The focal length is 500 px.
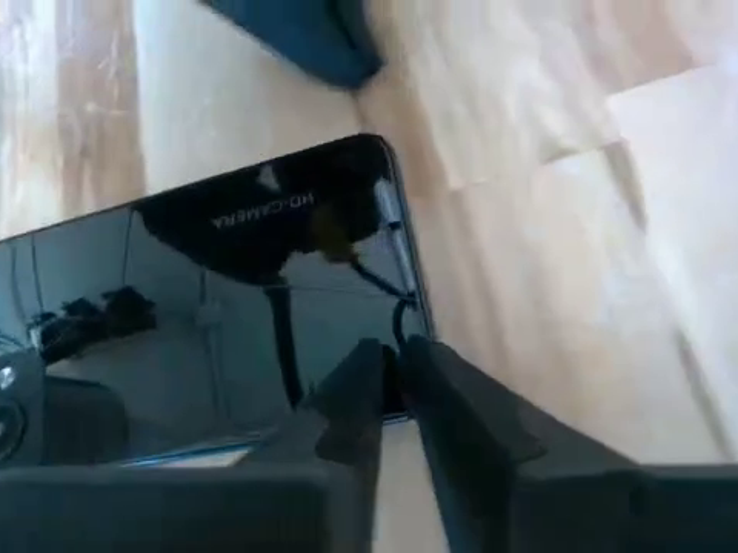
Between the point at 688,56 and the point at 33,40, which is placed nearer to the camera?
the point at 688,56

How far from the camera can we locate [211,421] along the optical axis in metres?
0.10

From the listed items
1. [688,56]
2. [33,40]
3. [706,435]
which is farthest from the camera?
[33,40]

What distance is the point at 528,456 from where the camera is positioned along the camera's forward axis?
0.06 meters

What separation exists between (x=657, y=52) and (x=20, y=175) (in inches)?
7.76

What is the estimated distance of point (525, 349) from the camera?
0.12 meters

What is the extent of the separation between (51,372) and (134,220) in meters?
0.04

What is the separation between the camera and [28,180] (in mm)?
166

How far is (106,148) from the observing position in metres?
0.16

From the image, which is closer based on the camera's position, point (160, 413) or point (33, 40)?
point (160, 413)

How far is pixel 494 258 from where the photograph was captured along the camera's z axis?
12.2 centimetres

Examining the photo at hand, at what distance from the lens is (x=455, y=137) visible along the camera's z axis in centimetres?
13.3

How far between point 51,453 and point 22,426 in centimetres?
1.1

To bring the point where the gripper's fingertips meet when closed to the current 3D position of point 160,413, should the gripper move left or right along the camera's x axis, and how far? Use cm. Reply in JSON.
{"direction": "left", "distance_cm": 5.2}

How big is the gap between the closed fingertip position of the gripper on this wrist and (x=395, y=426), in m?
0.02

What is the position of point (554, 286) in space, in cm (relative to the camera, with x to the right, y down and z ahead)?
(4.3, 0.2, 11.7)

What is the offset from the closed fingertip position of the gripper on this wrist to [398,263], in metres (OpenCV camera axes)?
(0.000, -0.021, -0.002)

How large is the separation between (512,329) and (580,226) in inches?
1.15

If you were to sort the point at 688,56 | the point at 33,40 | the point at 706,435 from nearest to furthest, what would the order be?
the point at 706,435
the point at 688,56
the point at 33,40

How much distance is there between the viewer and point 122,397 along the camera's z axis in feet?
0.36

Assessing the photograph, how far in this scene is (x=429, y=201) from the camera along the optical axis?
13.0cm

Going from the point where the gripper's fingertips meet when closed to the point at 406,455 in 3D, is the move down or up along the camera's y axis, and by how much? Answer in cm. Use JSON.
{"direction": "down", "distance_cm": 2.2}

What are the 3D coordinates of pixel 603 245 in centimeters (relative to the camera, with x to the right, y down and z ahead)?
(5.4, -0.7, 11.7)

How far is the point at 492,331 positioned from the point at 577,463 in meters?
0.06

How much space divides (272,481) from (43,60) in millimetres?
209

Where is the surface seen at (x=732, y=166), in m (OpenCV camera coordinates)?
(0.082, -0.025, 0.115)
